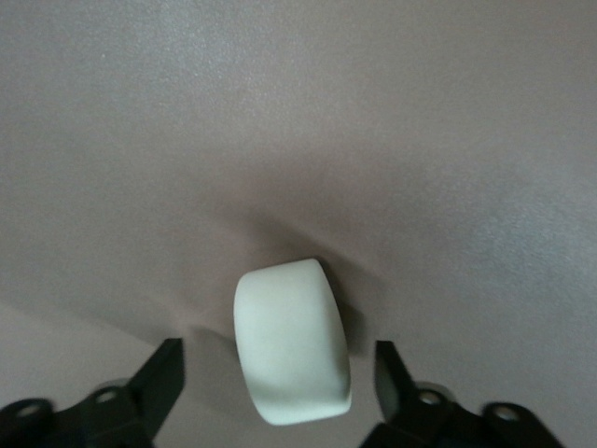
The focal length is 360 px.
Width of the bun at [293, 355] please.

38 millimeters

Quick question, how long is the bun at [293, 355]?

56 millimeters

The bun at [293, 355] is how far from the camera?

121 millimeters

